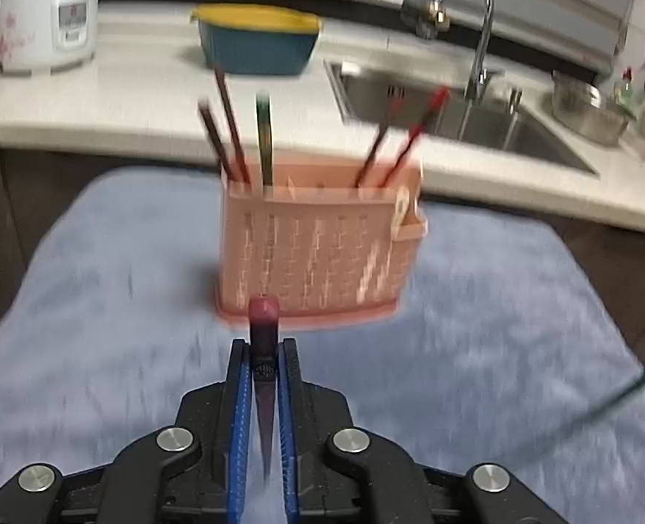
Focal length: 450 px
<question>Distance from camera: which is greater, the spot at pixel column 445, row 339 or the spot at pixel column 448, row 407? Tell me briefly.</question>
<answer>The spot at pixel column 445, row 339.</answer>
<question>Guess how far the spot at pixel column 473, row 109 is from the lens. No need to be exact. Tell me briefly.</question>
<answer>109 cm from the camera.</answer>
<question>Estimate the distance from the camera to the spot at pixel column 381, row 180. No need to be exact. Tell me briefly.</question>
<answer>Its depth is about 42 cm.</answer>
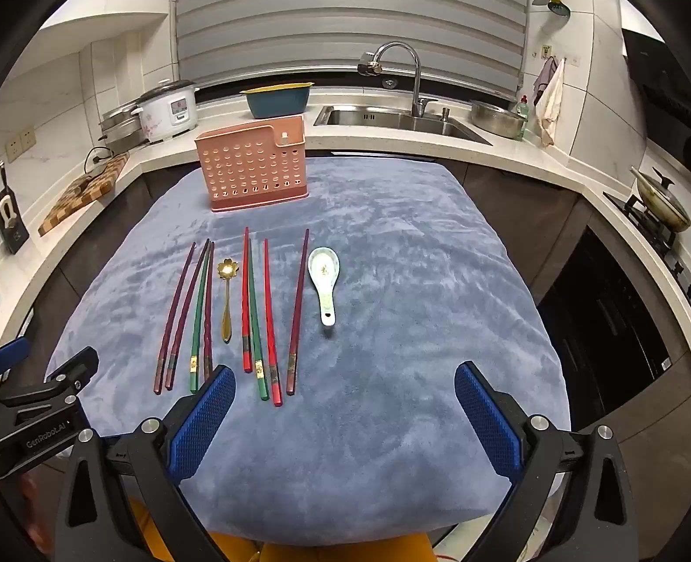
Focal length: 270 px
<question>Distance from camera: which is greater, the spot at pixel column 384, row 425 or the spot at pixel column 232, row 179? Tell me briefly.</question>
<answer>The spot at pixel column 232, row 179.</answer>
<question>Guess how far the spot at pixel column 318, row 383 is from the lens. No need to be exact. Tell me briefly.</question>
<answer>23 cm from the camera.</answer>
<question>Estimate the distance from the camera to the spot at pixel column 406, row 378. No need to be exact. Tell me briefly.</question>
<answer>Its depth is about 24 cm.</answer>
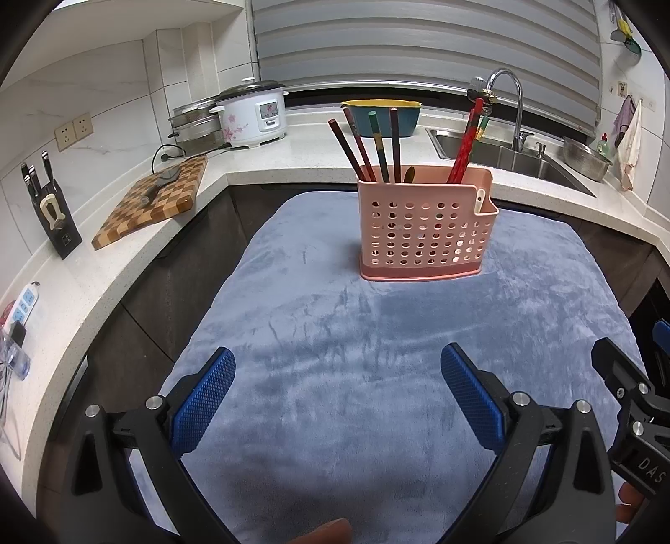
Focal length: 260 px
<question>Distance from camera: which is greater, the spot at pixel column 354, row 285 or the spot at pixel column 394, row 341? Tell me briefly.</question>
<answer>The spot at pixel column 354, row 285.</answer>
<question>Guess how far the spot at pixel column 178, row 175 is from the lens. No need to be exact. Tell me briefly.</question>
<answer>59 cm from the camera.</answer>
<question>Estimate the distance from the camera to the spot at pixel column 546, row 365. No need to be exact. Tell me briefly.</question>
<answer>Its depth is about 21 cm.</answer>
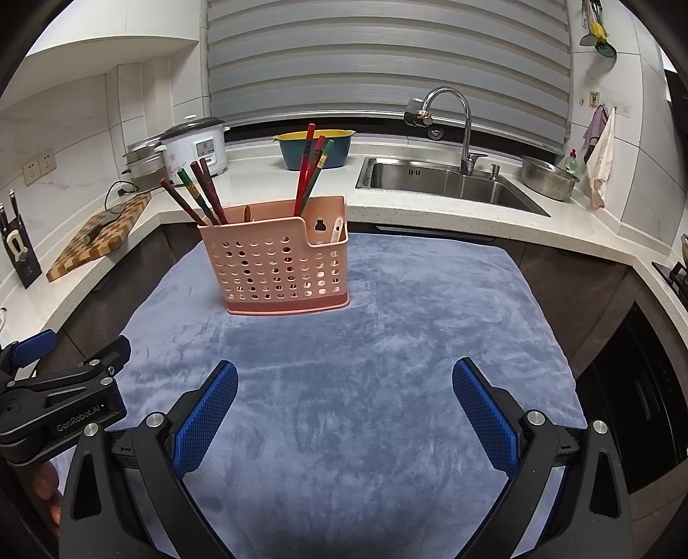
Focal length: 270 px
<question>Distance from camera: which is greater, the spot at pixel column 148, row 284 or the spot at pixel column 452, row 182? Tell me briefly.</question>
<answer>The spot at pixel column 452, row 182.</answer>
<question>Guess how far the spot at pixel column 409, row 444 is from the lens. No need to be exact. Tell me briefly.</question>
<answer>22 cm from the camera.</answer>
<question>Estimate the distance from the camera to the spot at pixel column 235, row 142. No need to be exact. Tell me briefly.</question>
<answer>Its depth is about 108 cm.</answer>
